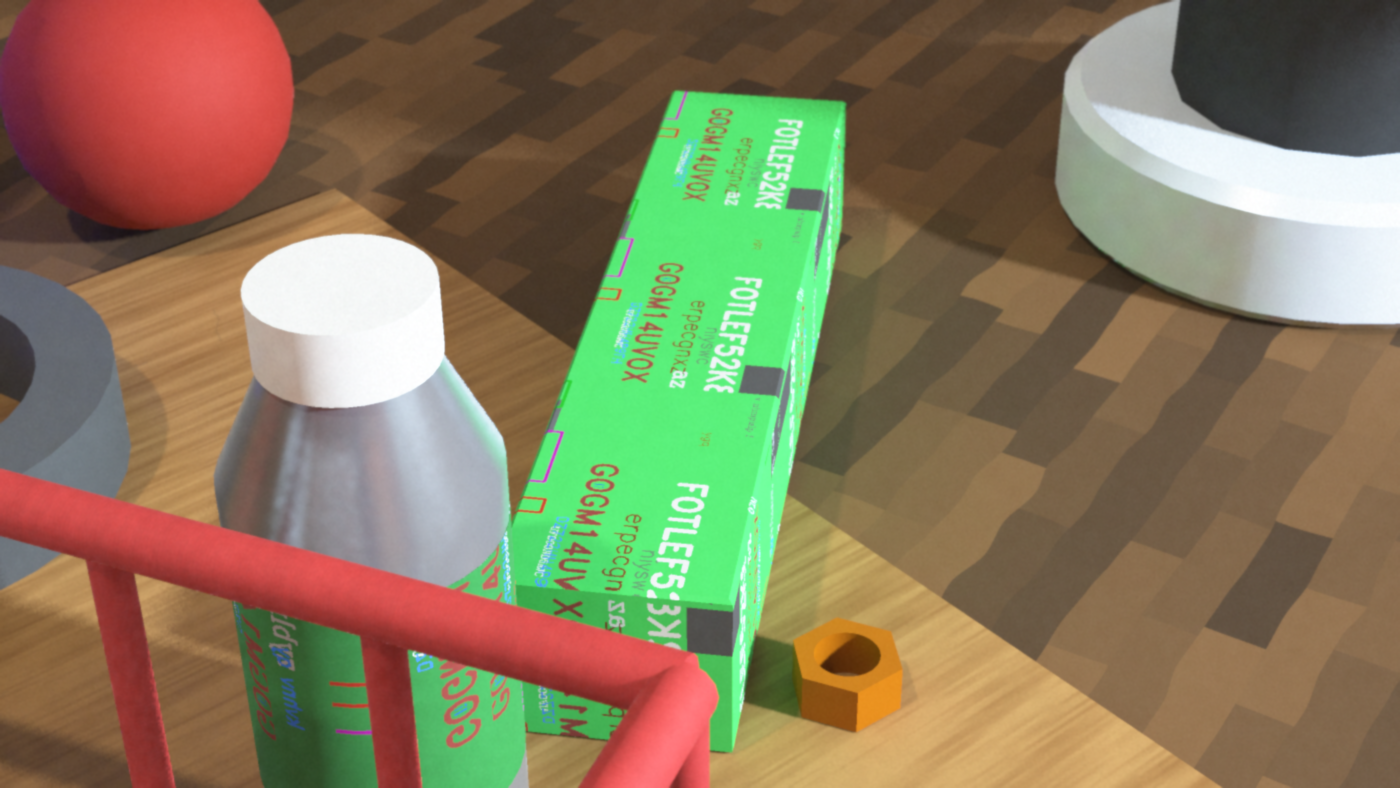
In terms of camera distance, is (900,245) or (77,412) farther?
(900,245)

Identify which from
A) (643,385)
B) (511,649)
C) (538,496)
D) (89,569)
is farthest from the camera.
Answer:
(643,385)

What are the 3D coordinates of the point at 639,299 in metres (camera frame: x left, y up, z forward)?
(0.013, 0.021, 0.472)

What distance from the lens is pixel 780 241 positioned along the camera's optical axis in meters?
0.49

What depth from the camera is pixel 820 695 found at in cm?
41.1

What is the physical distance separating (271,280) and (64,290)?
186 millimetres

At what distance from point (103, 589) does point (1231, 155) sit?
0.32 meters

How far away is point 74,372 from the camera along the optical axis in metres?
0.47

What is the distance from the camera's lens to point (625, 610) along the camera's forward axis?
1.285ft

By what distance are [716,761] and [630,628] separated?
3.3 centimetres

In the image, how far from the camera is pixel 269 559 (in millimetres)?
300

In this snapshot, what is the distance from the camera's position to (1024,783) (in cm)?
40.1

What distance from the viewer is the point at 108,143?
533mm

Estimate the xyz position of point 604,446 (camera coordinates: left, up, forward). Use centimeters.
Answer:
(1.9, -1.0, 42.7)

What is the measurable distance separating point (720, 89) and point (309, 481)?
0.34m

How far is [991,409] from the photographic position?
1.663ft

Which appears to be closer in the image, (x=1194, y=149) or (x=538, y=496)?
(x=538, y=496)
